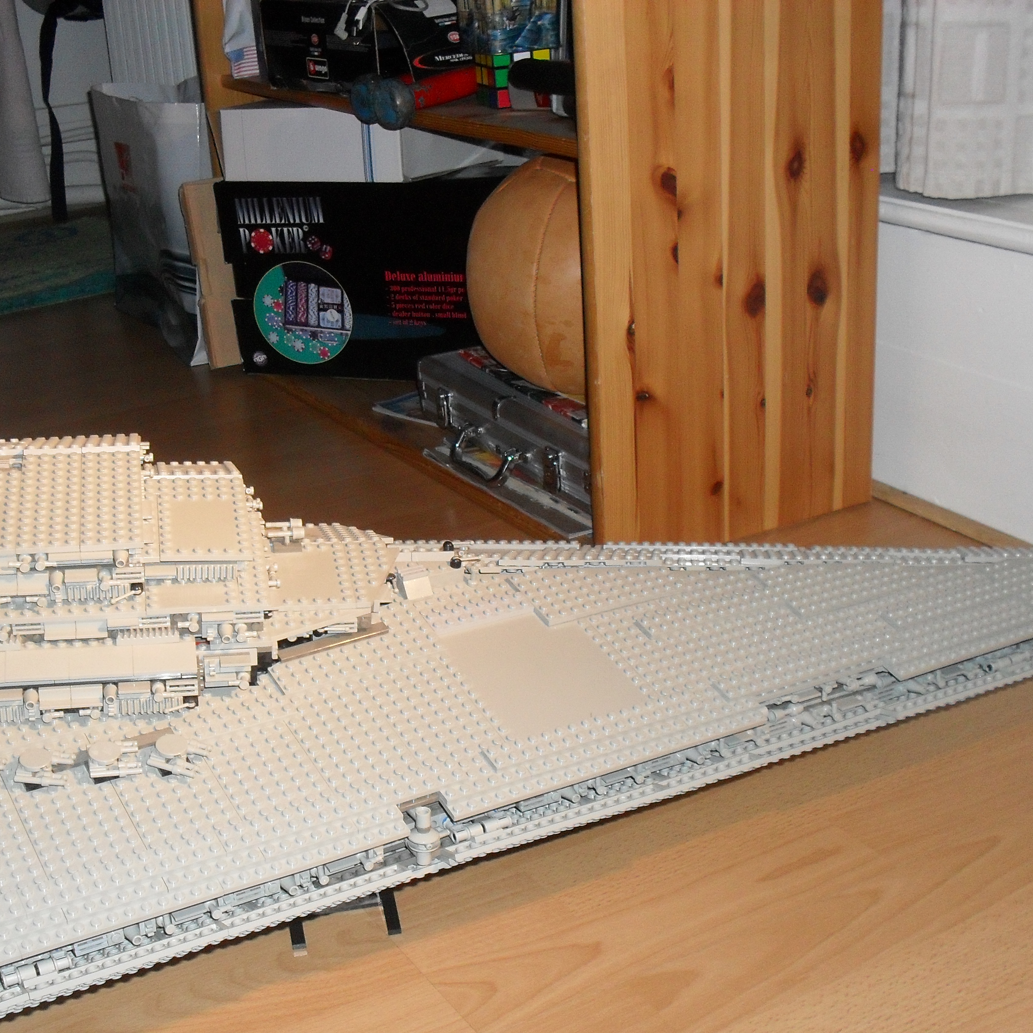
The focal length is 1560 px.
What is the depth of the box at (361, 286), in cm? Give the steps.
Edges: (214, 186), (497, 186)
True span ≈ 36.1 cm
Apparent span = 497 - 214 = 283 px
Depth = focal length × true span / apparent span = 1560 × 36.1 / 283 = 199.0 cm
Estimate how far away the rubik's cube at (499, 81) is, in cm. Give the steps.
Edges: (474, 55), (551, 55)
True span ≈ 7.4 cm
Apparent span = 551 - 474 = 77 px
Depth = focal length × true span / apparent span = 1560 × 7.4 / 77 = 149.9 cm
